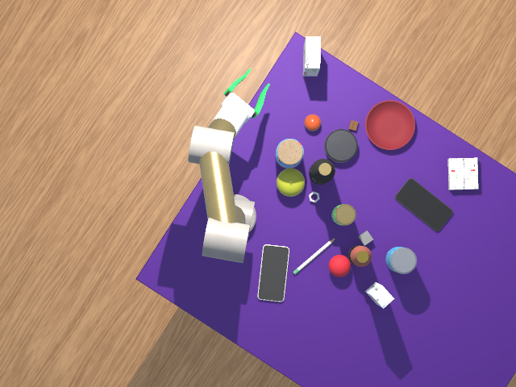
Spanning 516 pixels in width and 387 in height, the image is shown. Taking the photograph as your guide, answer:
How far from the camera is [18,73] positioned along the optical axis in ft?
12.802

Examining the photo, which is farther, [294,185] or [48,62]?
[48,62]

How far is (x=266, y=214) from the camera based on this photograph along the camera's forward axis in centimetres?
317.2

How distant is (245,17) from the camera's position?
3.906 meters

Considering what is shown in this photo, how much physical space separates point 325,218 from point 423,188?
10.44 inches

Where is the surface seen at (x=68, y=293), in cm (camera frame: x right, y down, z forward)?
(-59.9, 31.6, 388.5)

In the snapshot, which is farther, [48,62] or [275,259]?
[48,62]

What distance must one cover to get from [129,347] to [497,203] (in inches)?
52.37

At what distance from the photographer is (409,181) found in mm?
3166

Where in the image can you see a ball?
[312, 122]

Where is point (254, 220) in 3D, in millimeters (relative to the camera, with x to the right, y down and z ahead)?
(-9, 69, 3137)

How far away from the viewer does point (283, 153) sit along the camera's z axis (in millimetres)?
3039

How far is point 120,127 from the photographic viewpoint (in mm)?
3898

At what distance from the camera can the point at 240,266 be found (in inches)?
124.76

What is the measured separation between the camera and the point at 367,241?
3142mm

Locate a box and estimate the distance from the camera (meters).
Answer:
(380, 295), 2.988 meters

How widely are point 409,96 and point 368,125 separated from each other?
778 millimetres

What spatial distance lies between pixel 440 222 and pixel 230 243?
71.0 cm
